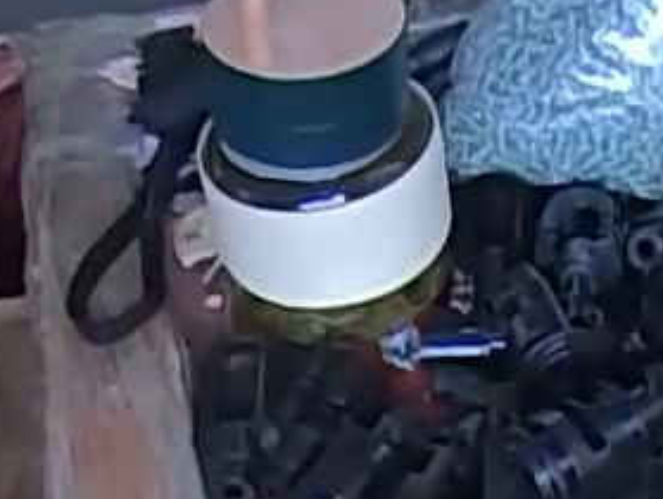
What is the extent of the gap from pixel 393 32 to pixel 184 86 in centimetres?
12.4

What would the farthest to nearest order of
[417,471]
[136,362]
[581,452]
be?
[136,362], [417,471], [581,452]

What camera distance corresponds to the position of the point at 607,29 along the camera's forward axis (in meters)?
0.448

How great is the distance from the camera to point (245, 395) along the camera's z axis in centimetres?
43.1

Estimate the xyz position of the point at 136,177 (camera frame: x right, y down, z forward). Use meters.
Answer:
(-0.072, -0.027, 0.507)

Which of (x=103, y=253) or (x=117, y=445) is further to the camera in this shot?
(x=103, y=253)

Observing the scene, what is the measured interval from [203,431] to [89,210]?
0.113m

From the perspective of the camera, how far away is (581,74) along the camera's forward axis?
17.78 inches

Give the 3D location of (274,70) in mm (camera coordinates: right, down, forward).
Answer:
(-16, -51, 384)

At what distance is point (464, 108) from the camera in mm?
476

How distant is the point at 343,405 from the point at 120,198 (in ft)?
0.405

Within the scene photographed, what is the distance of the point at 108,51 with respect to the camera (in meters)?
0.560

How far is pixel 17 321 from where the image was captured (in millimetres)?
756

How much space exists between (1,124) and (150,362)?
1.763 ft

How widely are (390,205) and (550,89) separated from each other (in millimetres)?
79

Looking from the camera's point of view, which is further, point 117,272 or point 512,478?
point 117,272

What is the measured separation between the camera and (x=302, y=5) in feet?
1.305

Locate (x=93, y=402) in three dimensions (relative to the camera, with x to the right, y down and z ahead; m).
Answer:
(-0.075, 0.049, 0.433)

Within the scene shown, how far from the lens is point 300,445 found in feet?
1.357

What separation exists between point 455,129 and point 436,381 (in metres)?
0.101

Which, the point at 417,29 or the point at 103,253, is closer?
the point at 103,253

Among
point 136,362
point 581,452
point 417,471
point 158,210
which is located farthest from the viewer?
point 158,210

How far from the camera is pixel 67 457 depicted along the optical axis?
1.381 ft
